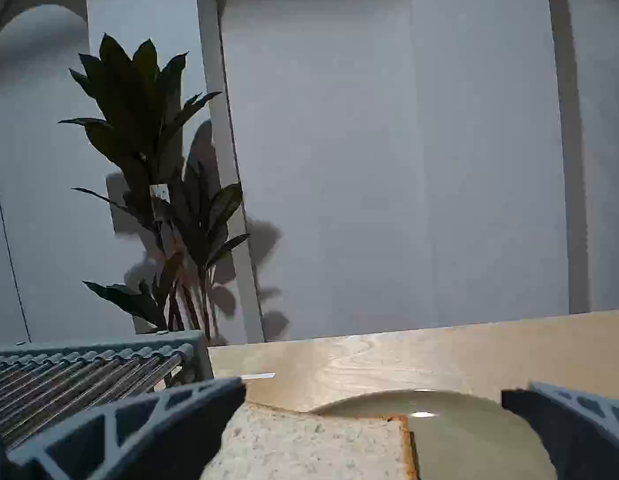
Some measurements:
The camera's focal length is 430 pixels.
- Which of these is closer to the viewer: pixel <80, 182> or pixel <157, 118>? Use a full sentence.
- Depth-wise, of pixel <80, 182> and pixel <157, 118>, the nearer is pixel <157, 118>.
- Which of these is closer to the viewer: pixel <246, 451> or pixel <91, 2>? Use a full sentence.
- Depth-wise, of pixel <246, 451> and pixel <91, 2>, the nearer is pixel <246, 451>.
- Which of these is closer to the viewer: pixel <207, 31> or pixel <566, 274>? Use a full sentence.
- Depth-wise, of pixel <207, 31> and pixel <566, 274>, the nearer is pixel <566, 274>.
- From this vantage point, how far off is pixel <263, 187> in meters? Use a full sentence.
- Along the camera's viewing axis, pixel <263, 187> is 1.89 meters out.
- Measure pixel <207, 31> to pixel <91, 2>, straight line. Measure in meters. Use a full sentence.
- The segment joining pixel <207, 31> and pixel <91, 2> has a length of 0.52 meters.
